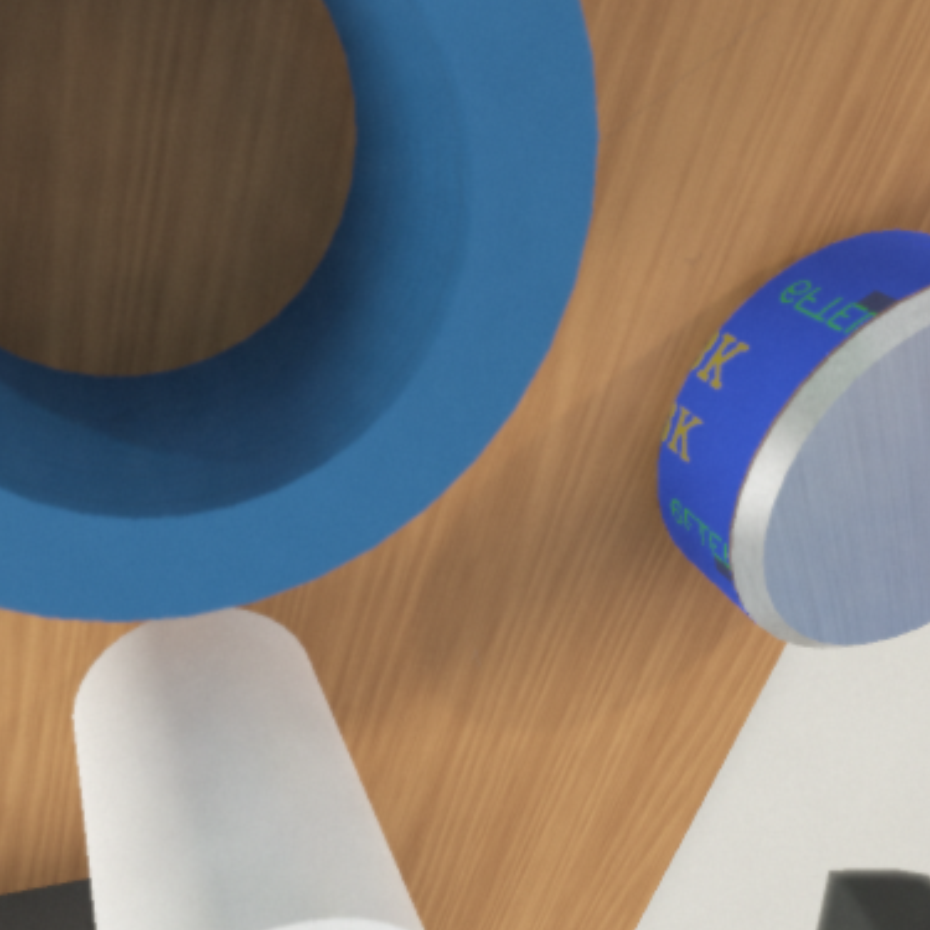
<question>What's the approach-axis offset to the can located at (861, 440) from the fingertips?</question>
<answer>Approx. 11.0 centimetres.</answer>
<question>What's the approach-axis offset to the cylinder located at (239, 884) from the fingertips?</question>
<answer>Approx. 4.8 centimetres.</answer>
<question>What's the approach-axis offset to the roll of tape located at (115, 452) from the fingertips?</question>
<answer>Approx. 7.4 centimetres.</answer>
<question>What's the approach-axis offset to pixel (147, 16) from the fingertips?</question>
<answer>Approx. 9.7 centimetres.</answer>
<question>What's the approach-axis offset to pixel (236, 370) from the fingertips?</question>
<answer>Approx. 9.8 centimetres.</answer>
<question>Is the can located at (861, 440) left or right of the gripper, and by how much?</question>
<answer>10.3 centimetres to the right.</answer>
